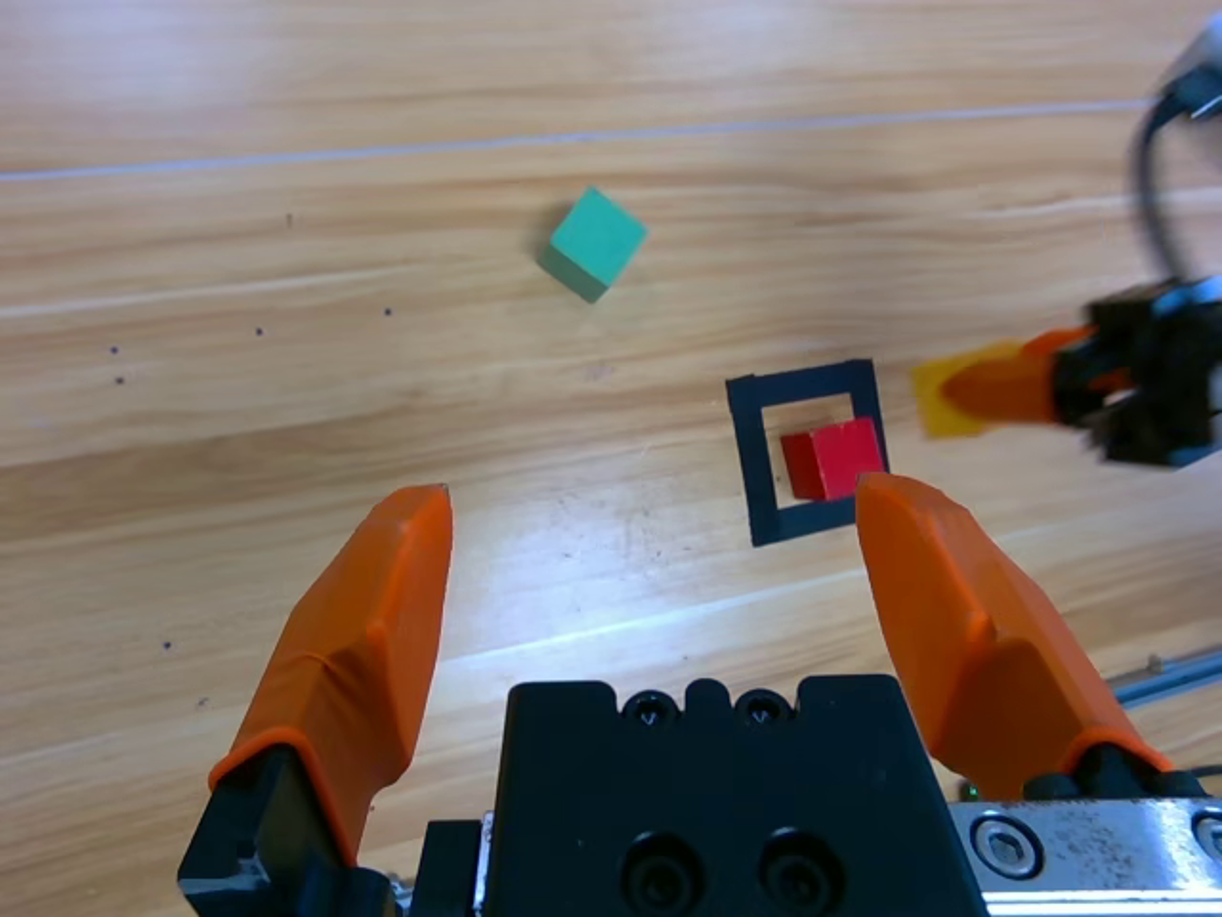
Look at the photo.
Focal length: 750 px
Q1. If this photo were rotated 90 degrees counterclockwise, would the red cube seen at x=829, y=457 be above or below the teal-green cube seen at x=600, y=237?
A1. above

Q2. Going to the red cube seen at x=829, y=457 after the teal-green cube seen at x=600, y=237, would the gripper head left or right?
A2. right

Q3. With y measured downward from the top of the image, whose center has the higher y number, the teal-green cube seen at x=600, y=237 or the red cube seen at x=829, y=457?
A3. the red cube

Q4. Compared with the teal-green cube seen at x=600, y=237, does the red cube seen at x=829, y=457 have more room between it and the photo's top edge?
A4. yes

